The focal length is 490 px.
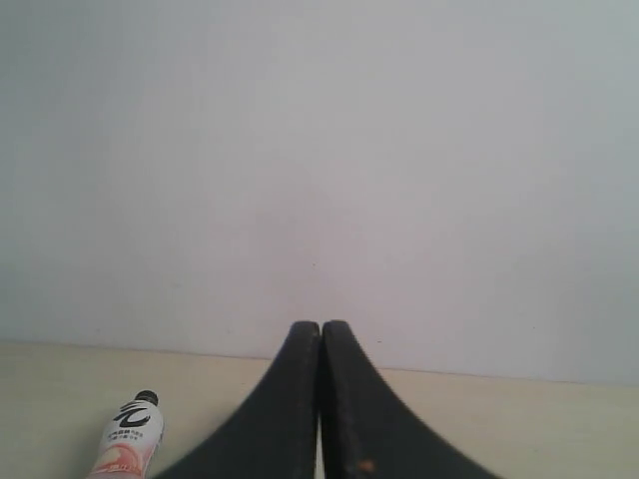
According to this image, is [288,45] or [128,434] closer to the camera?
[128,434]

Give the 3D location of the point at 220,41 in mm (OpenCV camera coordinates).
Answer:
(-125, -228, 633)

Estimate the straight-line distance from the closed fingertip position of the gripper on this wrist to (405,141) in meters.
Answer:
0.531

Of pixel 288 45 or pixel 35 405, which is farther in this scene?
pixel 35 405

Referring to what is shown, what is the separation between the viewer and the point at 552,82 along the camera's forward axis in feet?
1.844

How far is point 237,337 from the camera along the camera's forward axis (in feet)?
2.586

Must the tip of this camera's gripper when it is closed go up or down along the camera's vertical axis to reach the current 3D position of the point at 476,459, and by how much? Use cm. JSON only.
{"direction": "down", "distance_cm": 23.4}

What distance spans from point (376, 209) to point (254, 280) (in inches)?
8.77

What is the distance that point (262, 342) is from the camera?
78.0 centimetres

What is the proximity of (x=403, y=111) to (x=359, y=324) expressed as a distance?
0.316 m

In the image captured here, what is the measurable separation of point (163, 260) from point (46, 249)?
210 millimetres

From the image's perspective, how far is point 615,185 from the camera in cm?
58.3

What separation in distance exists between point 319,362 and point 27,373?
86.9cm

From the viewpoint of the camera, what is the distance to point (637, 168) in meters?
0.572

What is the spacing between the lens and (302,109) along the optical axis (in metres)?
0.639

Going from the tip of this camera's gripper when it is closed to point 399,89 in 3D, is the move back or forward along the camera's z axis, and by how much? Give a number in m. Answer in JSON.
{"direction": "forward", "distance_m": 0.483}

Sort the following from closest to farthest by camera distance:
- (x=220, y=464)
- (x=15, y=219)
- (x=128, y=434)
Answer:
(x=220, y=464) < (x=128, y=434) < (x=15, y=219)

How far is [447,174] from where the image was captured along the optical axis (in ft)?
2.048

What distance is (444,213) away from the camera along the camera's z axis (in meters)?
0.642

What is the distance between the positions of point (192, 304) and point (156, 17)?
423 mm

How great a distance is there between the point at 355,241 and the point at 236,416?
2.009 ft

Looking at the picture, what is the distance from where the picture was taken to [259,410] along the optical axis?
3.06 inches

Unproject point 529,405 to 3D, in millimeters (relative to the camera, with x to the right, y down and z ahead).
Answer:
(271, 239, 636)

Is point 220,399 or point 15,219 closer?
point 220,399

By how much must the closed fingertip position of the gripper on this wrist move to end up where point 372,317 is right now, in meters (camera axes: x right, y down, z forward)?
(0.079, 0.110, 0.599)

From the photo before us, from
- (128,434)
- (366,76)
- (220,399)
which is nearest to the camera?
(128,434)

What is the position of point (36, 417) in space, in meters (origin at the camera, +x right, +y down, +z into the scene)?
(-0.389, 0.274, 0.686)
